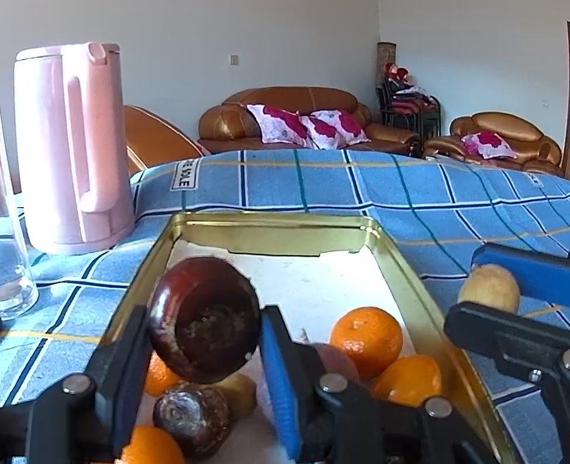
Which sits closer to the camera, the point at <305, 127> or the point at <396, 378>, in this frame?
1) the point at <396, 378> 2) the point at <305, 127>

1) the point at <396, 378>

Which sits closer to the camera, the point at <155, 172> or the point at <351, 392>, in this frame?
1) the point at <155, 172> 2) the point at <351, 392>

2) the point at <351, 392>

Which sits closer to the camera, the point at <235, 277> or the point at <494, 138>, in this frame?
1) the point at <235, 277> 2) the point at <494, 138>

1) the point at <235, 277>

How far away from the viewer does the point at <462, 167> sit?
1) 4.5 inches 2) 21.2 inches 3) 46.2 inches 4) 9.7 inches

2) 21.2 inches

